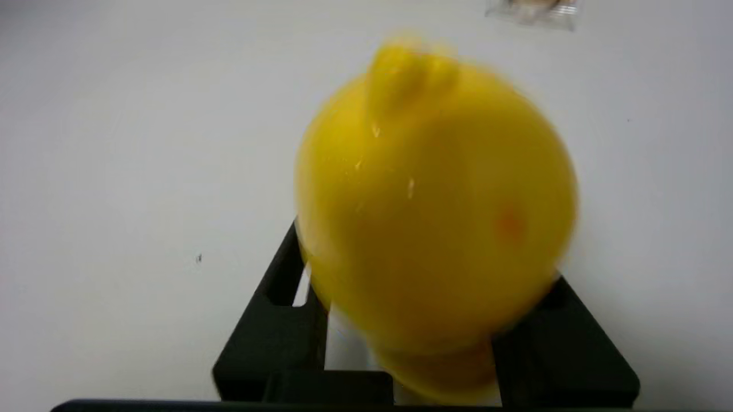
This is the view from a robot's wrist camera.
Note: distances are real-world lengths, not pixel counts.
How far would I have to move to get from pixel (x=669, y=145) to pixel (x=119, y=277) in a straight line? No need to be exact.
314 millimeters.

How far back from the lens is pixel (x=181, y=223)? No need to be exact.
195 millimeters.

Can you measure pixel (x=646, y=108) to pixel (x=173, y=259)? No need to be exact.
295 millimeters.

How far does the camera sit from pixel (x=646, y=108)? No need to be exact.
237 millimeters.

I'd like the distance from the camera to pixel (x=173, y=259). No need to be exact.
186 millimeters.

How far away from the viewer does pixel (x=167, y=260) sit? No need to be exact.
185 millimeters.

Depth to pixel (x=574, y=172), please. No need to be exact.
205 millimeters.

